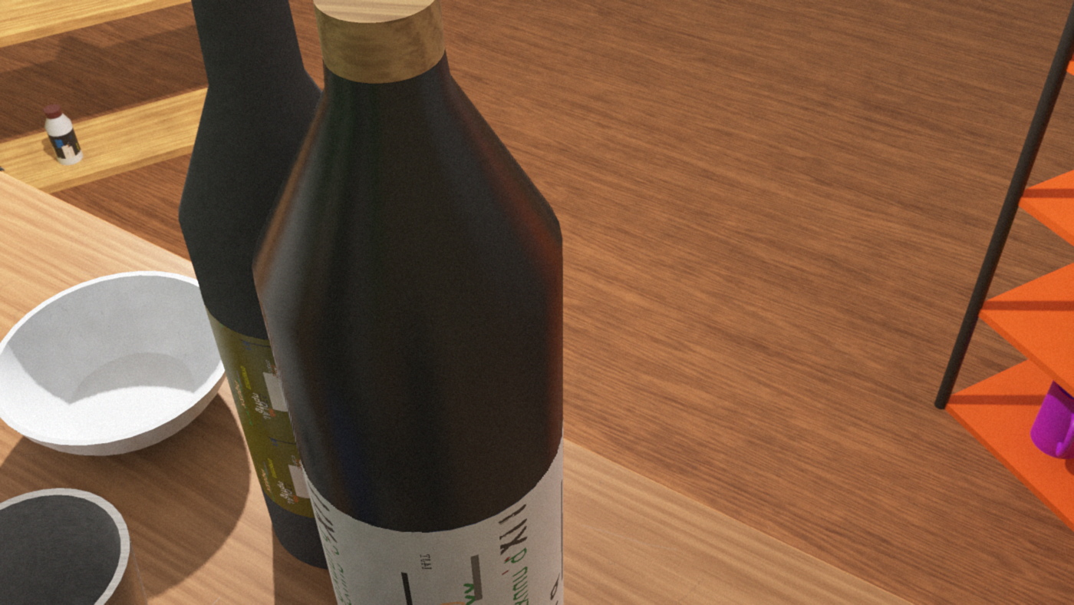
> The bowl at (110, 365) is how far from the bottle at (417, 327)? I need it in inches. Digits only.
14.8
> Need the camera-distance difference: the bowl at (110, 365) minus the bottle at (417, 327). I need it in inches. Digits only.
12.5
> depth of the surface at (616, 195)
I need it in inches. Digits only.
80.7
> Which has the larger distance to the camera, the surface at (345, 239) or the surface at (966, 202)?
surface at (966, 202)
